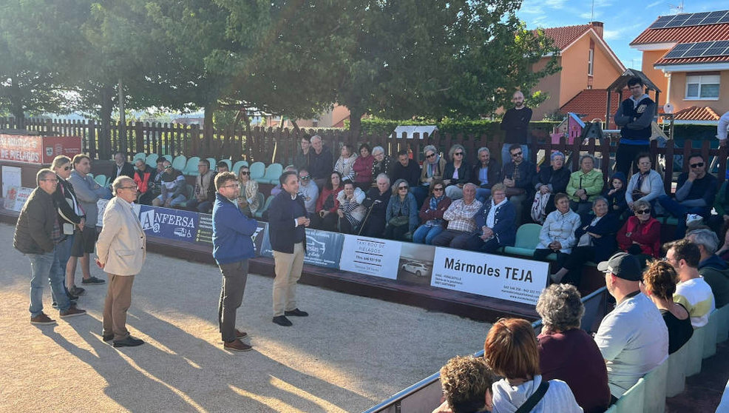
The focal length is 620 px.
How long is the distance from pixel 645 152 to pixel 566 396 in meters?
7.85

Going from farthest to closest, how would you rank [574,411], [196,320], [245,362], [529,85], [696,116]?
1. [696,116]
2. [529,85]
3. [196,320]
4. [245,362]
5. [574,411]

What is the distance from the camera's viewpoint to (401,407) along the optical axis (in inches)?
151

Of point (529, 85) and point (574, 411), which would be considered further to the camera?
point (529, 85)

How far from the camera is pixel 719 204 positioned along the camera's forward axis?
9.23 metres

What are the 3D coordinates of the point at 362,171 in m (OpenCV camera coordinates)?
(-0.04, -0.70, 12.54)

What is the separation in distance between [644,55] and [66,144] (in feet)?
119

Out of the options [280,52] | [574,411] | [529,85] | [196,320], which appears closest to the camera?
[574,411]

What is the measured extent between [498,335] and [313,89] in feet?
50.3

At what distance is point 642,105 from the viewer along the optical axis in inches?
401

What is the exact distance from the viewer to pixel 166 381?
6.30m

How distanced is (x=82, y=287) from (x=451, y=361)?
26.7 ft

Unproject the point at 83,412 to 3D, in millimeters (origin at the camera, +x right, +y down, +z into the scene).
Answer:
(-2516, 1846, 5602)

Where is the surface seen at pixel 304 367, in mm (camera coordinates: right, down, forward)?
(-650, 1736, 6742)

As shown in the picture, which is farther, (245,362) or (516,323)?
(245,362)

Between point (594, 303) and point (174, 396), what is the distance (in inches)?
170

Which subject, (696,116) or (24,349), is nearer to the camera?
(24,349)

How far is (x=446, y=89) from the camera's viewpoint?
16969 millimetres

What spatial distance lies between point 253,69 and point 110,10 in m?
4.91

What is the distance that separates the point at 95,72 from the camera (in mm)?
18906

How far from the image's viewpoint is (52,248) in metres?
7.89

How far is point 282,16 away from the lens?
53.4 feet

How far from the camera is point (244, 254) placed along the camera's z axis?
7164 mm
